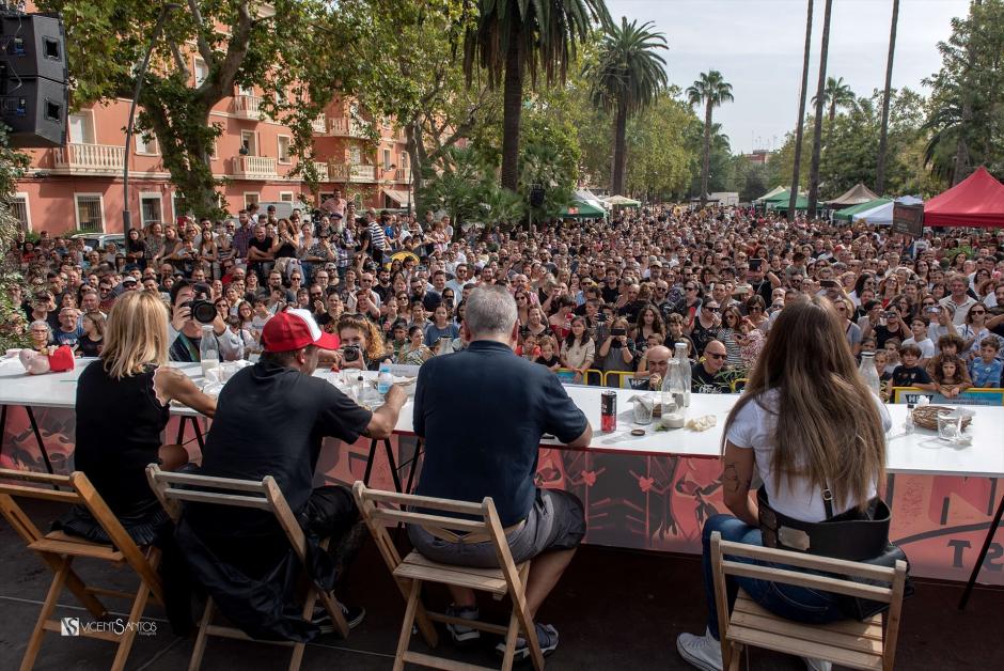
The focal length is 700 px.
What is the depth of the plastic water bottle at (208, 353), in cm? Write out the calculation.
Edge pixels: (203, 325), (206, 376)
Real size ≈ 33.8 cm
Size in the image = sqrt((206 - 203)^2 + (376 - 325)^2) = 51 px
Distance from the camera = focal length * real size / size in the image = 700 * 33.8 / 51 = 463.9 cm
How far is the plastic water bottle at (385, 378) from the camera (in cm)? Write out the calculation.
Edge pixels: (386, 363), (384, 395)
Real size ≈ 18.9 cm
Size in the image = sqrt((386 - 384)^2 + (395 - 363)^2) = 32 px
Distance from the camera = focal length * real size / size in the image = 700 * 18.9 / 32 = 413.4 cm
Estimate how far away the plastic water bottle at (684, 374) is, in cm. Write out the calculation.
Edge pixels: (680, 341), (687, 407)
Real size ≈ 34.9 cm
Size in the image = sqrt((687 - 680)^2 + (407 - 341)^2) = 66 px
Distance from the camera = focal length * real size / size in the image = 700 * 34.9 / 66 = 370.2 cm
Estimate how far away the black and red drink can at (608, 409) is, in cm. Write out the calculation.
Edge pixels: (608, 390), (608, 433)
Real size ≈ 20.6 cm
Size in the image = 433 - 390 = 43 px
Distance from the camera = focal length * real size / size in the image = 700 * 20.6 / 43 = 335.3 cm
